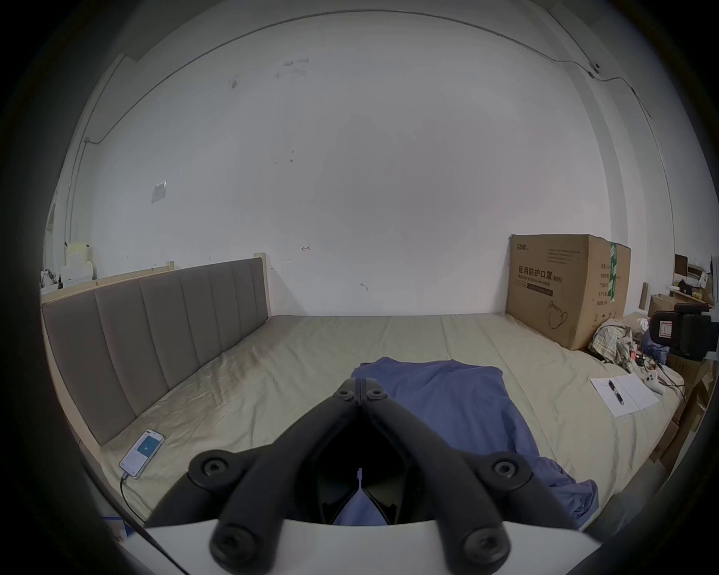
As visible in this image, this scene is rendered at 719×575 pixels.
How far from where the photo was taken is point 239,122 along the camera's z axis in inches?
40.14

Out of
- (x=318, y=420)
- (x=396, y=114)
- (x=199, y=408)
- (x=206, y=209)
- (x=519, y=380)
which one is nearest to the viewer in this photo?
(x=318, y=420)

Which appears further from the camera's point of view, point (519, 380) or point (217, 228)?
point (217, 228)

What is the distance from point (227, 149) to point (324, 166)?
0.755 metres

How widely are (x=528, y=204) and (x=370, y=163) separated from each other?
102.8 centimetres

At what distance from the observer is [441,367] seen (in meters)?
0.604

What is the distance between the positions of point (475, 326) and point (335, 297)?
0.774 m

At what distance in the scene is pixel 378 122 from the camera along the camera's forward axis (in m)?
0.988

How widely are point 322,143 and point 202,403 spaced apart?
1325mm

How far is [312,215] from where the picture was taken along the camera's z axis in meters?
1.129

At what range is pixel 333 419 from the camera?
0.071 meters

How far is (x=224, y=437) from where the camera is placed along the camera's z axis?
326 mm

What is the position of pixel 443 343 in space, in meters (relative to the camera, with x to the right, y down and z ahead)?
(0.340, 0.223, 0.804)

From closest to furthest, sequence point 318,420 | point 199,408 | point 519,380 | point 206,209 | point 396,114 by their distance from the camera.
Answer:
point 318,420 → point 199,408 → point 519,380 → point 396,114 → point 206,209

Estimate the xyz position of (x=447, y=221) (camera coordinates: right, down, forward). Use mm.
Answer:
(486, -373, 1085)

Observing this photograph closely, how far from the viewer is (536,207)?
0.998 m

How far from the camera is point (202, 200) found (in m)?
1.146

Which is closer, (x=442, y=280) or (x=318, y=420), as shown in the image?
(x=318, y=420)

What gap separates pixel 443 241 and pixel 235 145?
4.859ft

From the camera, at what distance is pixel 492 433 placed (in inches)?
13.05

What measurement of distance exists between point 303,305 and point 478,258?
3.530 feet

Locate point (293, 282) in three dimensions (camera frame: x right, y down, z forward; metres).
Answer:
(-0.389, -0.036, 1.212)

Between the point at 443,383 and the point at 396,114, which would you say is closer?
the point at 443,383
